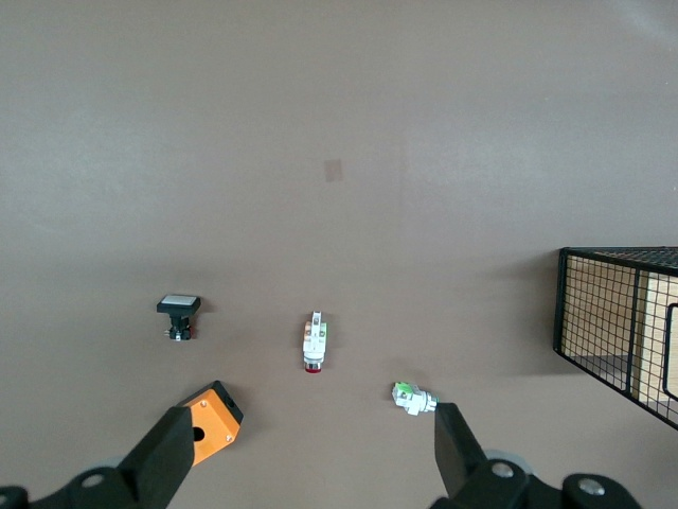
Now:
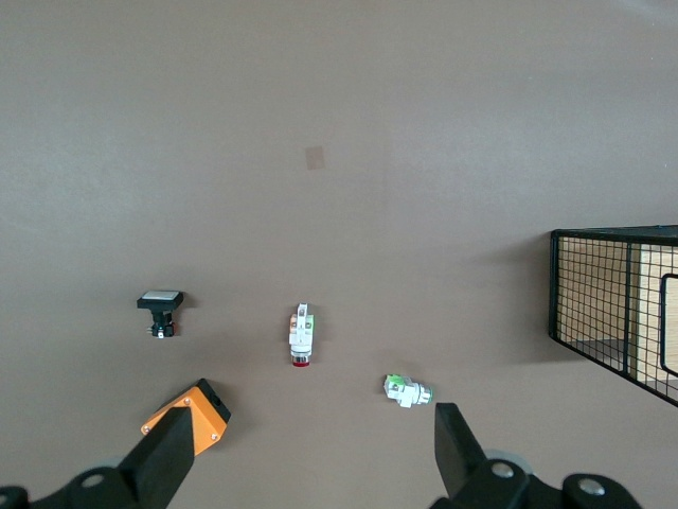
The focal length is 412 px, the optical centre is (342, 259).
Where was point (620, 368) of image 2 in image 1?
[622, 387]
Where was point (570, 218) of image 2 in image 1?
[579, 237]
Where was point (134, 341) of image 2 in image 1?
[151, 343]
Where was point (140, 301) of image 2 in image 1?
[159, 306]
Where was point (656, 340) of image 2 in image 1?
[659, 365]
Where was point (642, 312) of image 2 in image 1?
[647, 336]
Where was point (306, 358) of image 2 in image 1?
[318, 365]
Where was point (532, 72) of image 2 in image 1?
[549, 93]
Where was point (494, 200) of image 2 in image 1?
[506, 217]
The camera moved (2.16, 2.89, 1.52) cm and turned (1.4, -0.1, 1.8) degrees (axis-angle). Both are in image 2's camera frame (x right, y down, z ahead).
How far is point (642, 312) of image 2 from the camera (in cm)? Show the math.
In image 1: (647, 336)
Lens distortion: small
Corrected for the turn = (647, 336) rotated by (-1.4, 0.1, -1.8) degrees = (652, 337)
Shift in y = 337 − 312 = 25 px
Pixels from centre = 337 − 259 = 78 px
Depth = (focal length × move down − pixels from centre × move ahead) ÷ shift = (412 × 2.89 − 78 × 1.52) ÷ 25 = (1190.68 − 118.56) ÷ 25 = 1072.12 ÷ 25 = 42.9 cm
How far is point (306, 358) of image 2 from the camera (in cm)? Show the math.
In image 1: (318, 365)
Lens distortion: small
Corrected for the turn = (318, 365) rotated by (-1.4, 0.1, -1.8) degrees = (322, 376)
Shift in y = 376 − 358 = 18 px
Pixels from centre = 376 − 259 = 117 px
Depth = (focal length × move down − pixels from centre × move ahead) ÷ shift = (412 × 2.89 − 117 × 1.52) ÷ 18 = (1190.68 − 177.84) ÷ 18 = 1012.84 ÷ 18 = 56.3 cm
